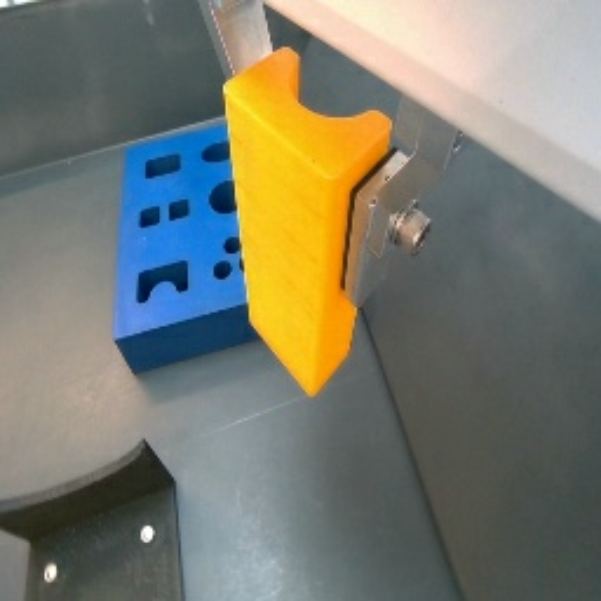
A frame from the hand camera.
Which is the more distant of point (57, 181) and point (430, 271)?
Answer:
Point (57, 181)
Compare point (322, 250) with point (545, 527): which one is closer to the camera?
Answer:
Point (322, 250)
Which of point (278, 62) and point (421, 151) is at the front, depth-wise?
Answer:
Point (421, 151)
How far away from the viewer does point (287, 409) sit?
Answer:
0.351 m
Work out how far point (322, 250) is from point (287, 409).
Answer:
0.248 m
